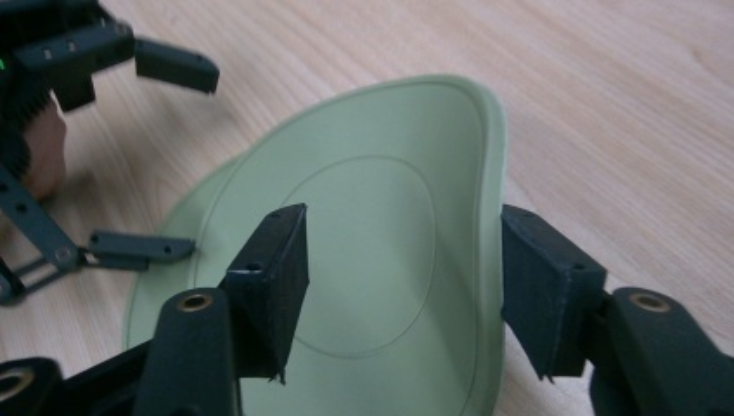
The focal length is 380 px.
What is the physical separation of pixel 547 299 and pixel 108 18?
0.227 metres

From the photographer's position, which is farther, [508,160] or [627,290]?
[508,160]

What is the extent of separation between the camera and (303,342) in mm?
149

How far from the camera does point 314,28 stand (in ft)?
0.765

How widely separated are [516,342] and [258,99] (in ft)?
0.611

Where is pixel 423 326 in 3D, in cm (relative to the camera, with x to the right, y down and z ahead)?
(1.9, 4.0, 12.5)

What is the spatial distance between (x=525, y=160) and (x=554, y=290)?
11.0 centimetres

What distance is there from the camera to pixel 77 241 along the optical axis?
0.718 feet

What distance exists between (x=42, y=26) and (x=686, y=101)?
0.284m

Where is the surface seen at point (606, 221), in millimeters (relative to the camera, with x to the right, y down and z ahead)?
(97, 5, 151)

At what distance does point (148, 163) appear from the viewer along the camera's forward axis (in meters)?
0.229

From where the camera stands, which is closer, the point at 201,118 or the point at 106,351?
the point at 106,351

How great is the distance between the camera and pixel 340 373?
13.5cm

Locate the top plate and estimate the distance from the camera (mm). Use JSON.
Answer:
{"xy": [373, 215], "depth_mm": 156}

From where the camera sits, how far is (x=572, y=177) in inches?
6.32

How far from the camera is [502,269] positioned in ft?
0.313

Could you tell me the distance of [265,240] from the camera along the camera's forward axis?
81 mm

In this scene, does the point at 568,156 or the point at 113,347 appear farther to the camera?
the point at 113,347
